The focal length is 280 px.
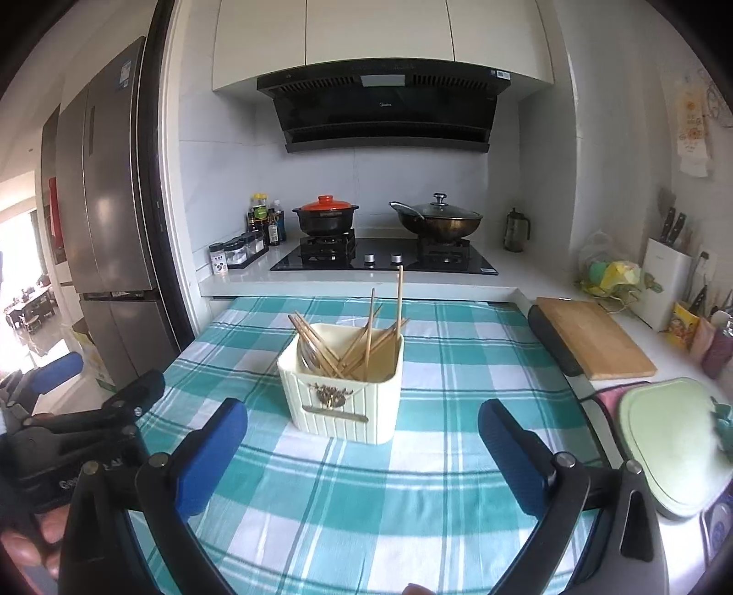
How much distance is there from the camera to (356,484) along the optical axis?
1.065ft

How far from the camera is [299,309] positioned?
0.767 metres

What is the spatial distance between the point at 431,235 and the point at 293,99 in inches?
30.19

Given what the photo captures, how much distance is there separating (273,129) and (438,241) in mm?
946

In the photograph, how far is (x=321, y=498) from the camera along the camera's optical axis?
0.305 meters

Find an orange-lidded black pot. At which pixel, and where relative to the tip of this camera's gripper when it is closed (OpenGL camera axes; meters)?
(326,215), offset (-0.122, 0.391, -0.814)

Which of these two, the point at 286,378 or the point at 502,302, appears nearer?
the point at 286,378

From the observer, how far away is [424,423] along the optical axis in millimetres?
414

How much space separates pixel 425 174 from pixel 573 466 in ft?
4.215

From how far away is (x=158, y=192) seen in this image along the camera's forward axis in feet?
2.093

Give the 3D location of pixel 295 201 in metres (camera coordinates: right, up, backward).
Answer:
(-0.314, 0.551, -1.247)

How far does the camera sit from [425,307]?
75.1cm

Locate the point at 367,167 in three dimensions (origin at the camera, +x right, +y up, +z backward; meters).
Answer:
(0.029, 0.671, -1.144)

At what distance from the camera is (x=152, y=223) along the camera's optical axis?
0.690 metres

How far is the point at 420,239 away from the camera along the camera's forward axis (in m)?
0.987

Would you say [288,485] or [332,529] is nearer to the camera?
[332,529]

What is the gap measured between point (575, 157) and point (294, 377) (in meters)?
0.996

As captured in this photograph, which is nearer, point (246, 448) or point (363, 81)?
point (246, 448)
